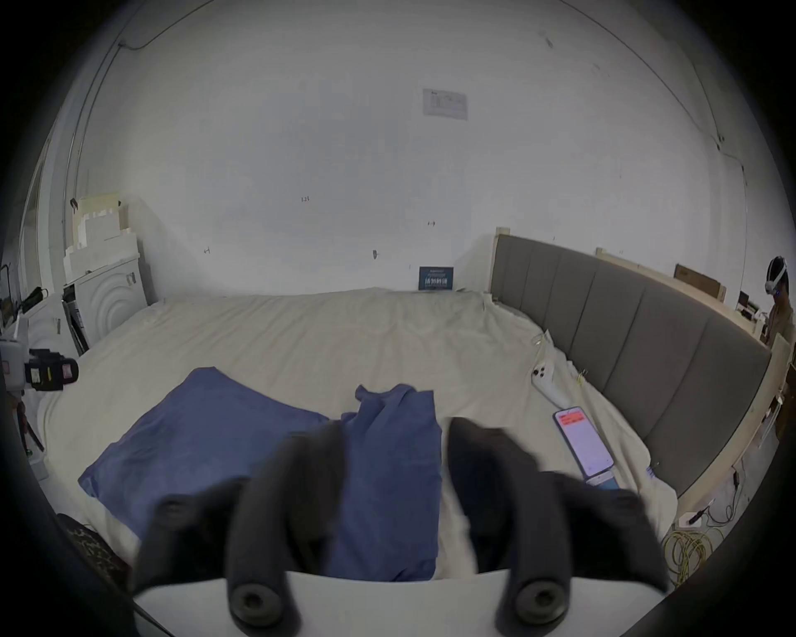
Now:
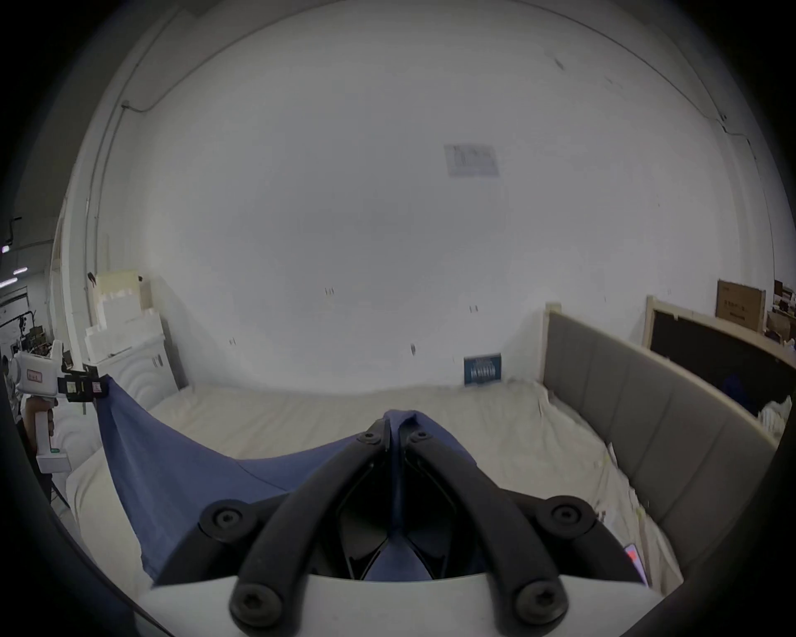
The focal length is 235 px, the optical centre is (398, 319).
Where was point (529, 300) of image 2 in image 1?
[481, 223]
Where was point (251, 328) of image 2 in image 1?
[227, 234]
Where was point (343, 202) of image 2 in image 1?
[328, 124]
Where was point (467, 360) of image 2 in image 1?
[422, 268]
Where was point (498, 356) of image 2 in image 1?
[450, 269]
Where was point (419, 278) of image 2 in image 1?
[386, 191]
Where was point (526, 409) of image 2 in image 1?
[471, 306]
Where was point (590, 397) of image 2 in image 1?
[528, 294]
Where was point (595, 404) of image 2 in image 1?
[532, 299]
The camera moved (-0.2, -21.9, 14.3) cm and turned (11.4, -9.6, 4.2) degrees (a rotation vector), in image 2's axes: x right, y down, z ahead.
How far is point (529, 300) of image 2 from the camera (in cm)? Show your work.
Same point in image 1: (481, 223)
Lens distortion: too large to triangulate
Depth by eye ≈ 93.5 cm
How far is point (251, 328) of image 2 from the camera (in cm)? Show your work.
Same point in image 1: (227, 234)
Lens distortion: too large to triangulate
Depth by eye ≈ 105.5 cm
